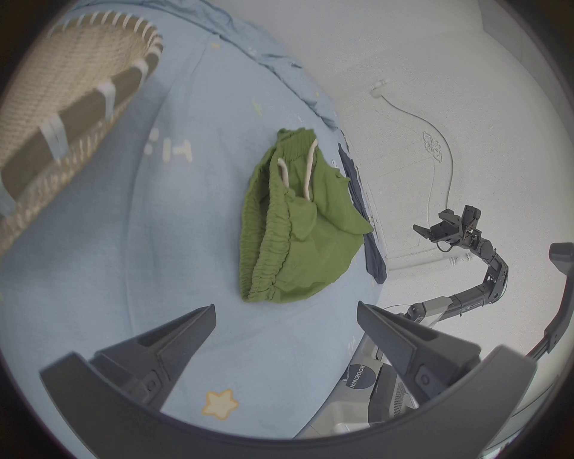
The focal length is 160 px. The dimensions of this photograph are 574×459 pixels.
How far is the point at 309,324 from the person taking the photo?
0.669 feet

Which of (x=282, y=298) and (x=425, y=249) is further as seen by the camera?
(x=425, y=249)

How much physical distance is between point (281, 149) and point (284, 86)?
0.523 metres

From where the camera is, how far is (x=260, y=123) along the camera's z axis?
9.92 inches

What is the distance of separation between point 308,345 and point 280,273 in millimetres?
134

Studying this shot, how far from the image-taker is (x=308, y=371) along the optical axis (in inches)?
6.75

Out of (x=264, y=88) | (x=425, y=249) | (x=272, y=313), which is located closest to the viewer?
(x=272, y=313)

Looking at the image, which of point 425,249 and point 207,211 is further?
point 425,249

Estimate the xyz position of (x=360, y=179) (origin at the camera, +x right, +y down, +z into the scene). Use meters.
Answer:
(0.519, -0.355, 0.995)

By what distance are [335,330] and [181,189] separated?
1.050ft

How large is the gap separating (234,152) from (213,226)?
107 mm

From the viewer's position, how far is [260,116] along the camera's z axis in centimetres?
25.8

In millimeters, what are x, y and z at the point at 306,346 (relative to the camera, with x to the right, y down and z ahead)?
(28, 164, 186)

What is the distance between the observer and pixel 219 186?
156 mm

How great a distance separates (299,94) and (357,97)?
87.4cm

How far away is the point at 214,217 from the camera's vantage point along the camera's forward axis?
144 mm

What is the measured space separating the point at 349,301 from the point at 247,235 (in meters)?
0.309

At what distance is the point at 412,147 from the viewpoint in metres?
0.758

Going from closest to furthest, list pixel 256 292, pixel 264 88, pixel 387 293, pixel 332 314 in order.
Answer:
pixel 256 292 < pixel 332 314 < pixel 264 88 < pixel 387 293

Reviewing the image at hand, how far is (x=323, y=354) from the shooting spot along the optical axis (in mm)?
207

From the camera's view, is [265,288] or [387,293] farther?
[387,293]

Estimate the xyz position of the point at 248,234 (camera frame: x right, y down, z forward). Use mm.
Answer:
(-37, 5, 146)

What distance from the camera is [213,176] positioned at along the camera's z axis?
0.499ft
